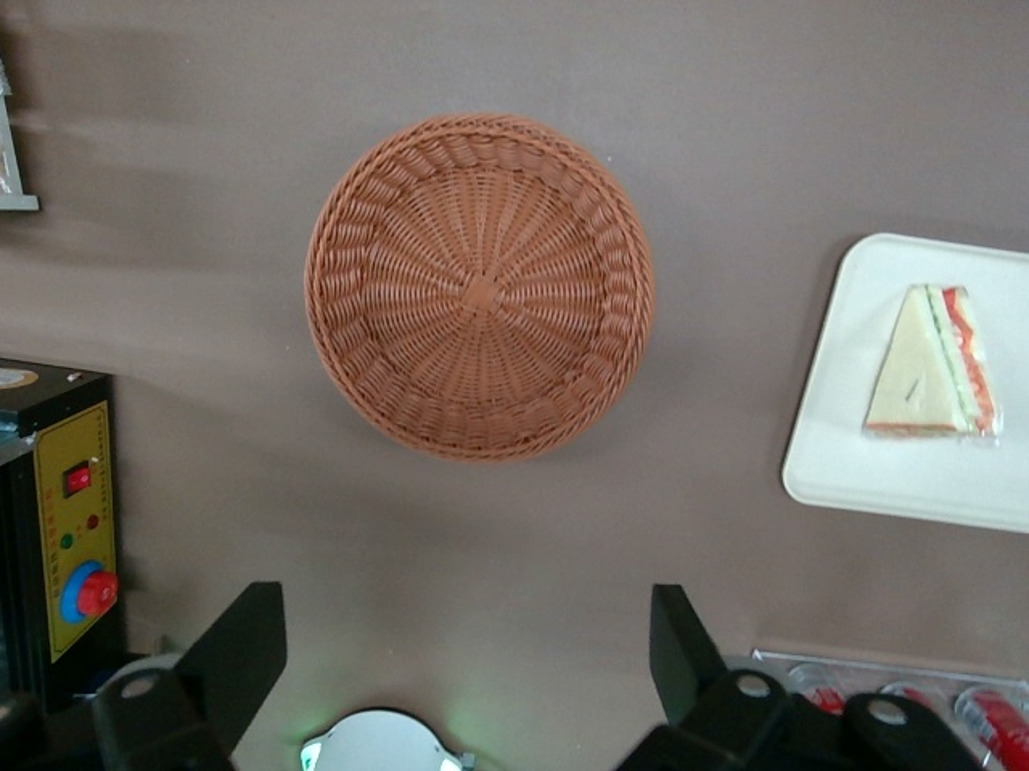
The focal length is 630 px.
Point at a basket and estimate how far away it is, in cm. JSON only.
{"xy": [479, 286], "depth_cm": 56.0}
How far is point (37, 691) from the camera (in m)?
0.556
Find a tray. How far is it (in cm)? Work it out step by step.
Position in the image: (852, 466)
Endpoints: (903, 516), (939, 242)
Apparent size = sqrt((939 - 903)^2 + (516 - 242)^2) = 276 px
Actual size ≈ 27.1 cm
Depth = focal length * actual size / apparent size = 630 * 27.1 / 276 = 61.9 cm
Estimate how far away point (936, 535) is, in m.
0.643
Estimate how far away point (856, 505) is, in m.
0.626
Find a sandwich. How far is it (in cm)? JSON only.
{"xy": [933, 368], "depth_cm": 52.3}
